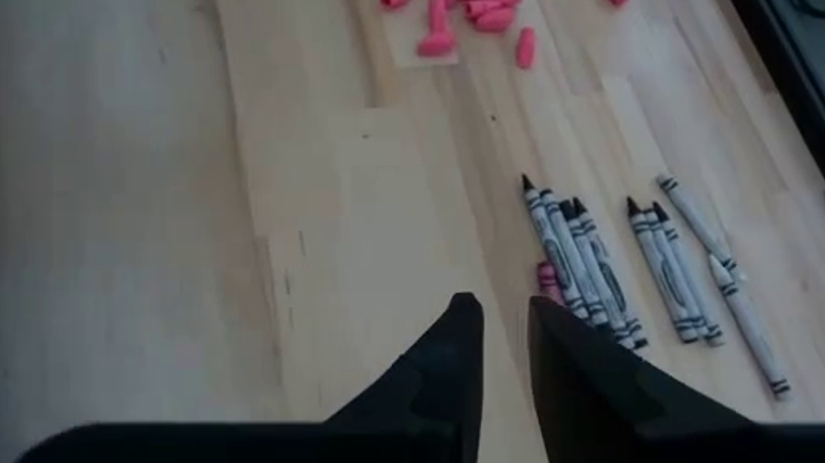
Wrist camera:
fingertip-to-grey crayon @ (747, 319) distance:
10 inches
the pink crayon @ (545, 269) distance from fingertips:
7 inches
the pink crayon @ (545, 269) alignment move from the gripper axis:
1 inch right and 3 inches down
